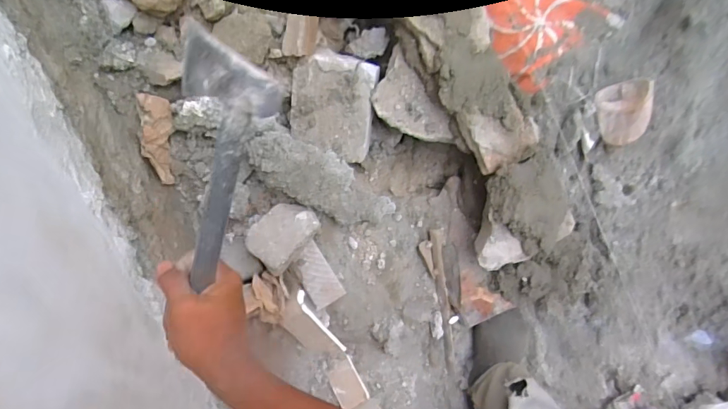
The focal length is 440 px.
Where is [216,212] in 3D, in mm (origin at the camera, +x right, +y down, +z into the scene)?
(-119, 7, 353)

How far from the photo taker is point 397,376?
2.688ft

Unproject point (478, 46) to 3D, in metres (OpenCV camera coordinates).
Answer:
(0.168, -0.231, 0.639)

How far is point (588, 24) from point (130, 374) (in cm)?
81.5

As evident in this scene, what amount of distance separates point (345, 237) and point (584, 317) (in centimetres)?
46.2

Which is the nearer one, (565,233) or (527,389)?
(565,233)

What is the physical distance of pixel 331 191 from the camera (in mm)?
722

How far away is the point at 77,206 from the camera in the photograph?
492 mm

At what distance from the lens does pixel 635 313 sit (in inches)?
29.67

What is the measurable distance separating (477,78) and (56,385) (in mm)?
608

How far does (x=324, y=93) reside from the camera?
2.377 feet

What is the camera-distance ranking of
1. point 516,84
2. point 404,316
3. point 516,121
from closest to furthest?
1. point 516,121
2. point 516,84
3. point 404,316

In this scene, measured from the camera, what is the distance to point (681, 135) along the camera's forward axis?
2.161 ft

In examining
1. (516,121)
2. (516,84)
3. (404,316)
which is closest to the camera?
(516,121)

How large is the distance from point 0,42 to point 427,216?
0.636 meters

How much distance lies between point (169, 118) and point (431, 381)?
666 mm

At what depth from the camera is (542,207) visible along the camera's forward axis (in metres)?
0.656

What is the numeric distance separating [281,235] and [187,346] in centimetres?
32.9

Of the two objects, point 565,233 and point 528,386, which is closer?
point 565,233

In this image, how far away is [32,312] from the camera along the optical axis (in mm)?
373

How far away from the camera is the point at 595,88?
2.255 ft

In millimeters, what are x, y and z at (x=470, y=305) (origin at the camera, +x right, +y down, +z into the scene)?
(192, 184, 789)

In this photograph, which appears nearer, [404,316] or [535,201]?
[535,201]
